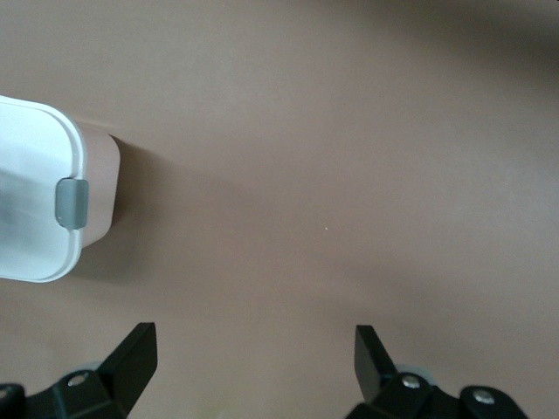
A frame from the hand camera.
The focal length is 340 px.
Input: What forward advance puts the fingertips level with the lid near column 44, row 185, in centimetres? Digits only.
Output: 27.7
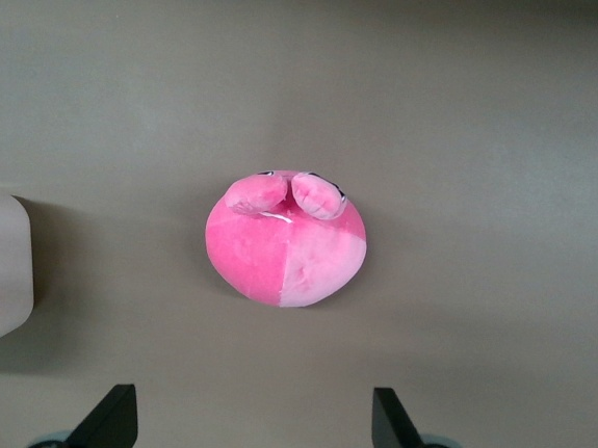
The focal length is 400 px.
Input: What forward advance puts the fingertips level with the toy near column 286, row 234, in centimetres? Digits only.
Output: 24.7
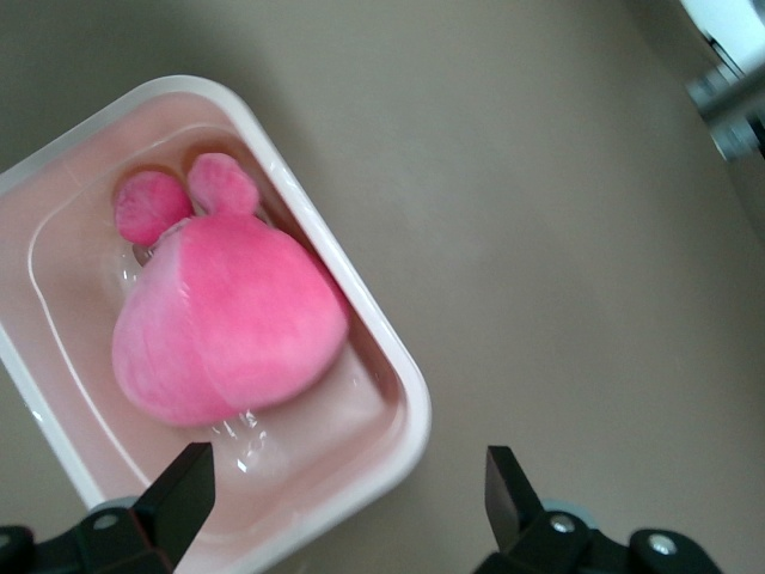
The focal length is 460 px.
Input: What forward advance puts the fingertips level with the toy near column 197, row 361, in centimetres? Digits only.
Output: 13.6
